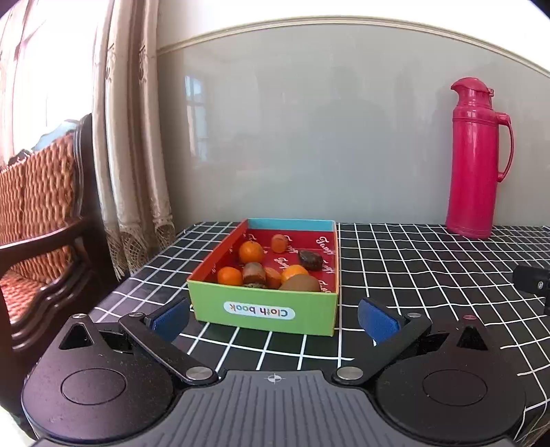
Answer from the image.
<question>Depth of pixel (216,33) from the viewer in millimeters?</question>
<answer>About 527 mm.</answer>
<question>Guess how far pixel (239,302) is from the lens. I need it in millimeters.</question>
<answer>About 264 mm.</answer>
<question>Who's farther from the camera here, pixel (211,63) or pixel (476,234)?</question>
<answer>Pixel (211,63).</answer>
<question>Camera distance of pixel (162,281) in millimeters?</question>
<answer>About 387 mm.</answer>
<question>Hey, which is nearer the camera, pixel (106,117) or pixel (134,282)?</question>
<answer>Pixel (134,282).</answer>
